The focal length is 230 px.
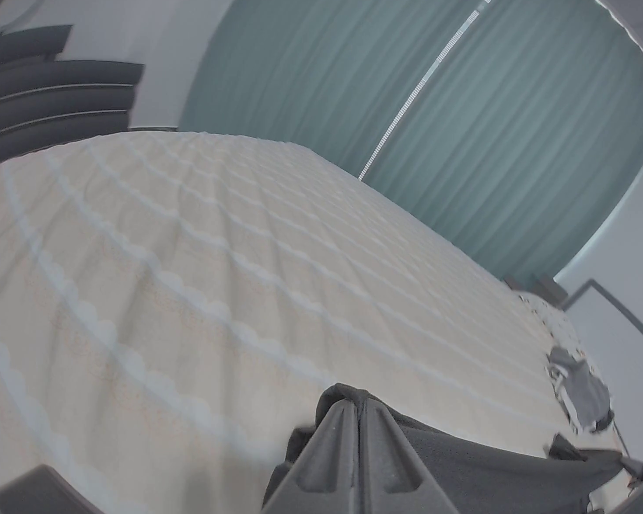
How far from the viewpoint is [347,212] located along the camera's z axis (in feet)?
1.926

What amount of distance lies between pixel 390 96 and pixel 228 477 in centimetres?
166.1

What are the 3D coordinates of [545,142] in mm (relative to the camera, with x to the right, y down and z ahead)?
(1420, -836, 986)

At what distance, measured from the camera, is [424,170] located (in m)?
1.336

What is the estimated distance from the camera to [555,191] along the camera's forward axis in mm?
1064

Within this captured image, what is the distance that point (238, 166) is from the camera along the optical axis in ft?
1.667

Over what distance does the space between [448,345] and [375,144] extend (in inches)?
54.02

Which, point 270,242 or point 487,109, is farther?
point 487,109

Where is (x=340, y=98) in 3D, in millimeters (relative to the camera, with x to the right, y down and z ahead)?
(87, -1021, 1315)

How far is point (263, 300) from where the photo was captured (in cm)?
22.6

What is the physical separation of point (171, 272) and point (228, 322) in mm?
76

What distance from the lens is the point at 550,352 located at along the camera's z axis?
0.548 metres

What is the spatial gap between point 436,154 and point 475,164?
0.881 feet

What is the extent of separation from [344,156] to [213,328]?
1484 mm

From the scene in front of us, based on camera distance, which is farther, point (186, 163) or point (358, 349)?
point (186, 163)

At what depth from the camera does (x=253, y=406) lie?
5.51 inches

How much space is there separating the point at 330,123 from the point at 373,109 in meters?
0.286

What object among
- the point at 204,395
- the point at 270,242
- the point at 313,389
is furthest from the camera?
the point at 270,242

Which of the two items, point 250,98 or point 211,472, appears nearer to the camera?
point 211,472

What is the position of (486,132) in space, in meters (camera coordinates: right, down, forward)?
(0.993, -0.831, 1.117)

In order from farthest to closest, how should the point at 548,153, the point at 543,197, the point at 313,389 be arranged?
the point at 543,197, the point at 548,153, the point at 313,389

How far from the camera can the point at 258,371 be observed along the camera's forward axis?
0.164 metres

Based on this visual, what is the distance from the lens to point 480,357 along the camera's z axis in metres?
0.321
